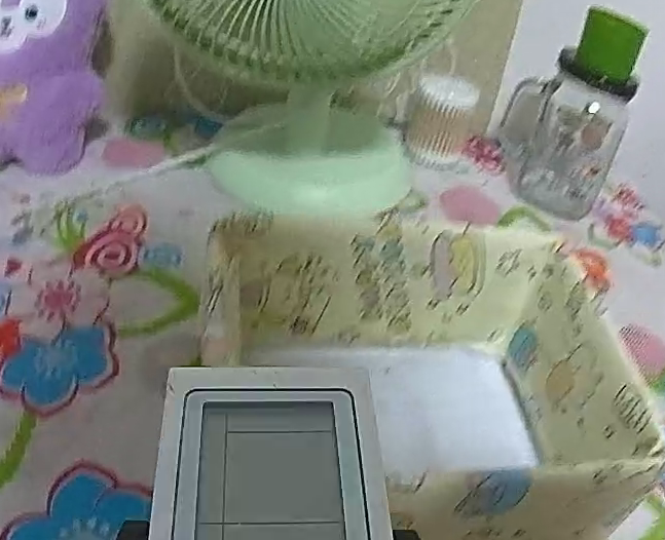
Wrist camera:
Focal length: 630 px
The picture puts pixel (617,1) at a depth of 57.3 cm.
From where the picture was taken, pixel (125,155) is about 53.1 cm away.
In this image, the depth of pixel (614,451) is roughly 27.8 cm.
